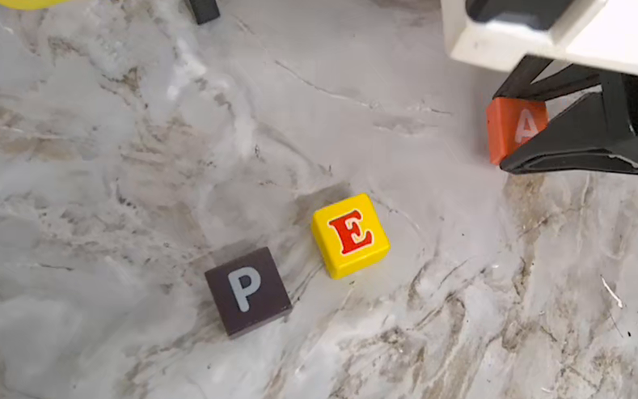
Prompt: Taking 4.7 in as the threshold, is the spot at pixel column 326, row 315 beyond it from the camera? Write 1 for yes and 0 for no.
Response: 1

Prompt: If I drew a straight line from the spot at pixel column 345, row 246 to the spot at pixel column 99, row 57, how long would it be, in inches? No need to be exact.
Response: 6 in

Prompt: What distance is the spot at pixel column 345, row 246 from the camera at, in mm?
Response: 255 mm

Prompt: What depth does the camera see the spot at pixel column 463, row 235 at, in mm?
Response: 281 mm

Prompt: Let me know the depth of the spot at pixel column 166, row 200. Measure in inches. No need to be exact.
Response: 11 in

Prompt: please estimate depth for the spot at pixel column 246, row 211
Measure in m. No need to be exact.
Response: 0.28 m

